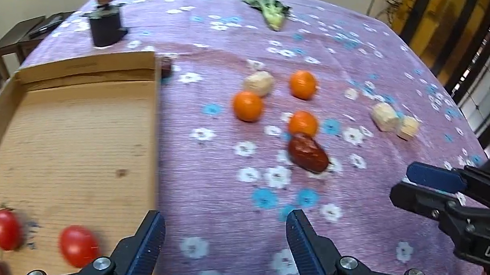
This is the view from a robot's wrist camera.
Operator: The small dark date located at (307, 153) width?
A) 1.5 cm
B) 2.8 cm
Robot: B) 2.8 cm
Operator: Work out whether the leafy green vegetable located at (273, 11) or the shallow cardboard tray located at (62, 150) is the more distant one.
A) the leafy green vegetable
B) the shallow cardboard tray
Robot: A) the leafy green vegetable
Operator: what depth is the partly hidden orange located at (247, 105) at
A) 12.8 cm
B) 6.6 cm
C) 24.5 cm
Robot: C) 24.5 cm
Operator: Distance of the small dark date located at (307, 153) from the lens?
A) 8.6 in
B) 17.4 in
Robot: A) 8.6 in
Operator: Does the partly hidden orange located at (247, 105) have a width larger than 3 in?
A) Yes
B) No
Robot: B) No
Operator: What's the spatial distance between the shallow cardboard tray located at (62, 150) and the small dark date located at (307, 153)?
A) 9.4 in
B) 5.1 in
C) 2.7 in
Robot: A) 9.4 in
